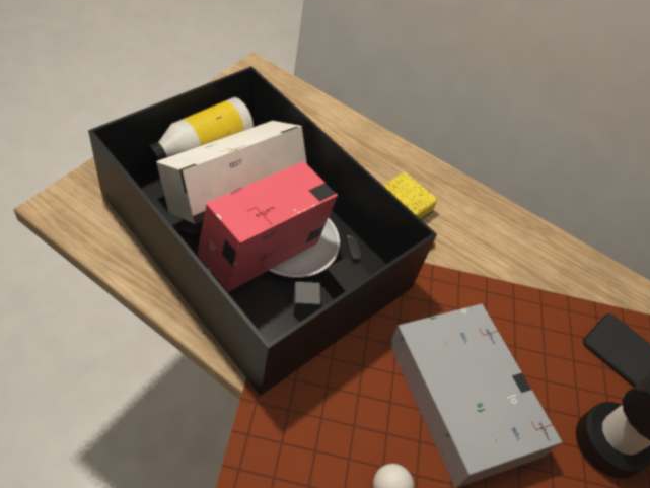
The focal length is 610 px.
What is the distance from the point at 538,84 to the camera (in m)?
1.01

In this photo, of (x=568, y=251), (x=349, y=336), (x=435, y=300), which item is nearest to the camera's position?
(x=349, y=336)

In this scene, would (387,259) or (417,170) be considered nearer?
(387,259)

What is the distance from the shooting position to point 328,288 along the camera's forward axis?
810 millimetres

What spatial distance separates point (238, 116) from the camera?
840mm

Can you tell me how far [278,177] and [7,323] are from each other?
99.3cm

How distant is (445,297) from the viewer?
33.20 inches

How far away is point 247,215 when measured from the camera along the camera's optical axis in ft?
2.32

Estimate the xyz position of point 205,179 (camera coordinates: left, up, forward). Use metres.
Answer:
(0.149, 0.081, 0.752)

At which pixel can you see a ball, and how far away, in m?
(393, 485), 0.641 m

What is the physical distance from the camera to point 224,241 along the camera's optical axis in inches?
27.84

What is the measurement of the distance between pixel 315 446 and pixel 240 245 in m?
0.24

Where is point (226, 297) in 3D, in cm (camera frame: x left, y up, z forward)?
(10.5, -5.7, 65.3)

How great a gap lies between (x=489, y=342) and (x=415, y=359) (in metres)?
0.10

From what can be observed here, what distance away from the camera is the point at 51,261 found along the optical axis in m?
1.54

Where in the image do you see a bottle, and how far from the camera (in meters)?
[202,129], 0.812 meters

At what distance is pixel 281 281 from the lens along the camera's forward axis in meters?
0.82

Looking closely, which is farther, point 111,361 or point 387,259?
point 111,361

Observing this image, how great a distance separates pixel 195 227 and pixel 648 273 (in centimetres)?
80.5

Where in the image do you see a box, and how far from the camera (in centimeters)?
(264, 224), 70.6 centimeters
